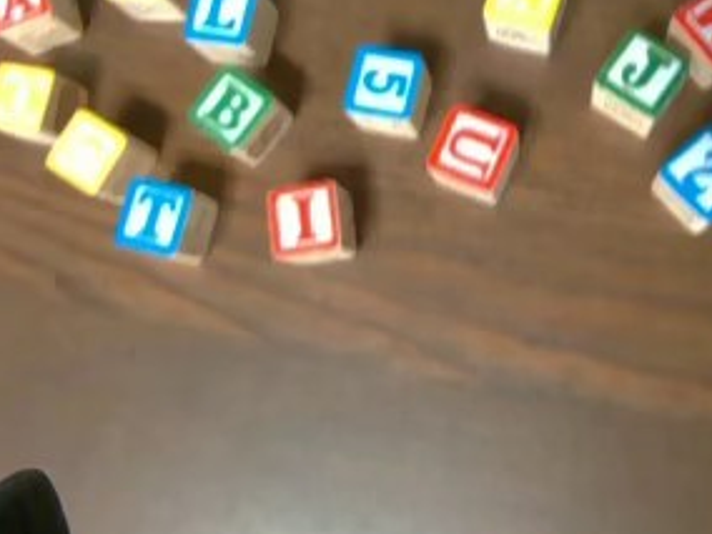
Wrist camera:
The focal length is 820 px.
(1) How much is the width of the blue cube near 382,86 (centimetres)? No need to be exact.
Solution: 3
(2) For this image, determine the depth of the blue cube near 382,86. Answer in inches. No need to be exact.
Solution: 14
